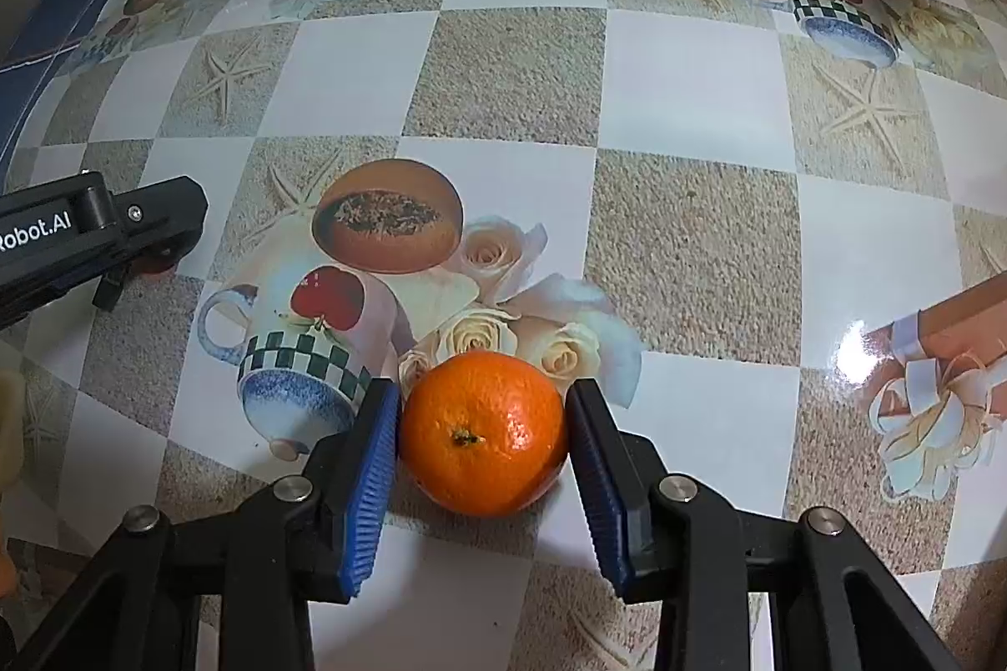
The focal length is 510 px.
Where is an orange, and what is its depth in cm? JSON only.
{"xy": [482, 439], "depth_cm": 10.2}
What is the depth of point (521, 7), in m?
0.181
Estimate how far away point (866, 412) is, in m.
0.111
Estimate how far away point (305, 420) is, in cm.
14.6
